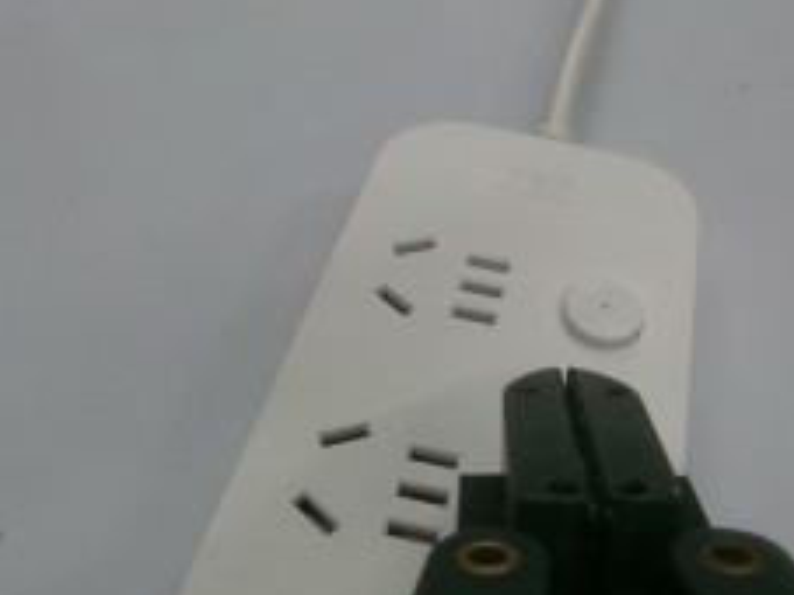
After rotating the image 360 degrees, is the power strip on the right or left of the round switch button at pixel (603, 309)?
left
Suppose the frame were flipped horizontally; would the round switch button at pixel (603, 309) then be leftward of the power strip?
yes
